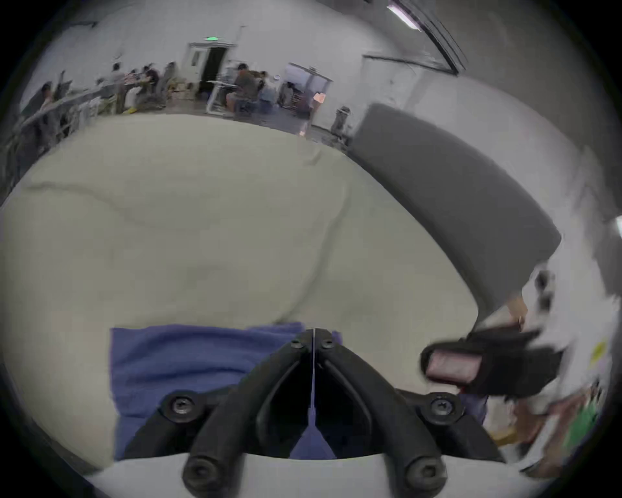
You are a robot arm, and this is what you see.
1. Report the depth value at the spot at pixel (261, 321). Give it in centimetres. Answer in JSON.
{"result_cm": 22.4}
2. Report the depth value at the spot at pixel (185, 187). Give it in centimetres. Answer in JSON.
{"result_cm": 33.4}
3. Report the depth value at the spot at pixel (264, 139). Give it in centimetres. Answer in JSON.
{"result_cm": 78.5}
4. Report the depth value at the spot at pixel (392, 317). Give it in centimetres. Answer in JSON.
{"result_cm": 32.5}
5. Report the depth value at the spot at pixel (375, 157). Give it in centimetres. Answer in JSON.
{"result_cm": 109.6}
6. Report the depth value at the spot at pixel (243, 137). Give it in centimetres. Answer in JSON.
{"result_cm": 71.0}
